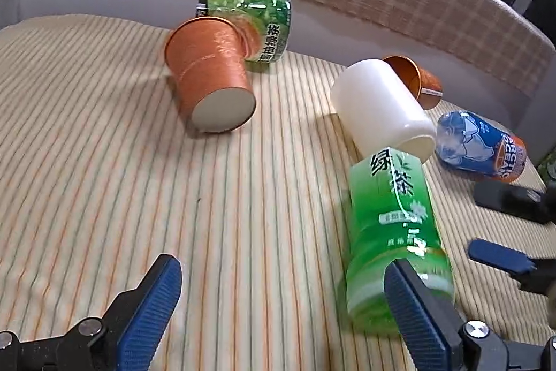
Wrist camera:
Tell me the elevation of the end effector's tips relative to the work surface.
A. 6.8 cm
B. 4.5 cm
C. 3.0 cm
A

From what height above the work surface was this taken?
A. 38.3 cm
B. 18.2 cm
B

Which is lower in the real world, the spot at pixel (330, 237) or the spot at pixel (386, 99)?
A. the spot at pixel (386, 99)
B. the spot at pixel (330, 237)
B

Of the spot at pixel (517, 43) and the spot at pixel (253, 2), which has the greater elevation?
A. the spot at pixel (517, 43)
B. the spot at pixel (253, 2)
A

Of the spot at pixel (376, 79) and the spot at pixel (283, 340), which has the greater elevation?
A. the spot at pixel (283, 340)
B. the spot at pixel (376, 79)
B

